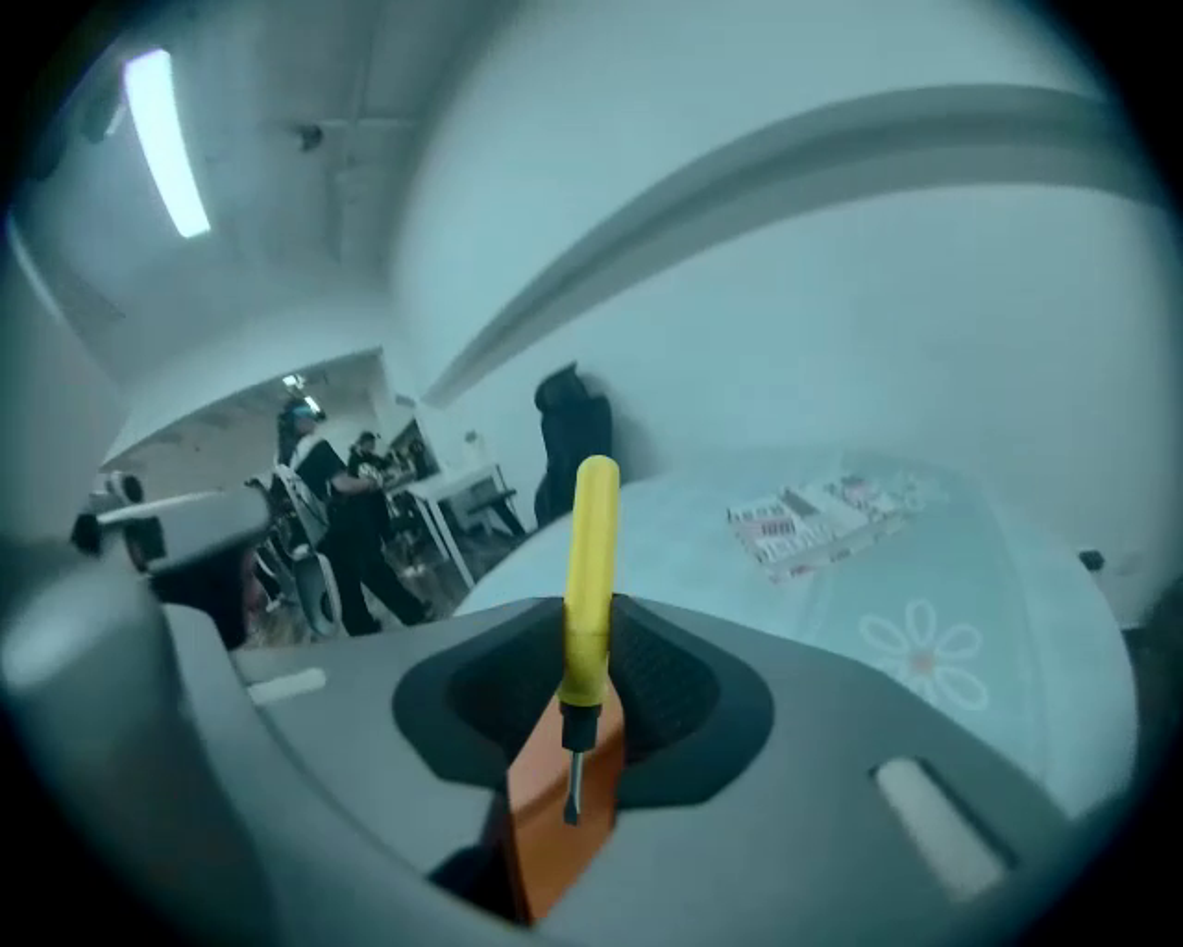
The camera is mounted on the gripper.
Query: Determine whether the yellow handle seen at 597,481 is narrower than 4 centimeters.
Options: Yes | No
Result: Yes
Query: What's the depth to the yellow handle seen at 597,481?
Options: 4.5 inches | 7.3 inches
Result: 4.5 inches
